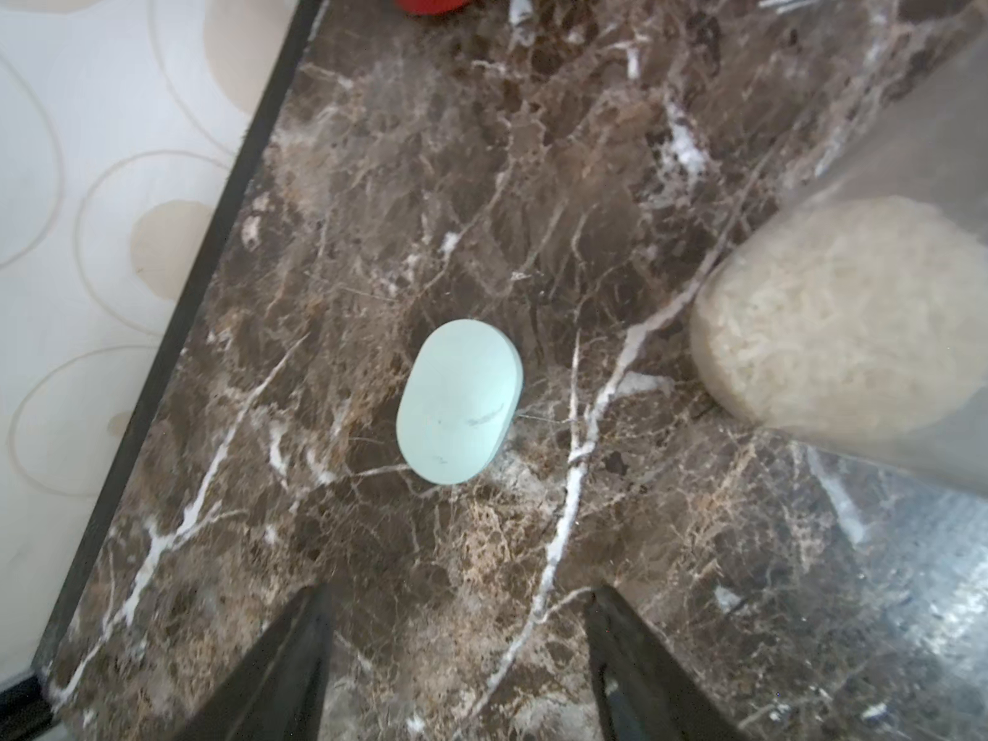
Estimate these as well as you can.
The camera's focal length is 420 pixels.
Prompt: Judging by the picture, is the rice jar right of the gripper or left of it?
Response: Right

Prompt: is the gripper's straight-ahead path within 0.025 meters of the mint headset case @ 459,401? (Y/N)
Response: Y

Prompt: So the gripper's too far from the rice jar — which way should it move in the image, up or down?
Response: Up

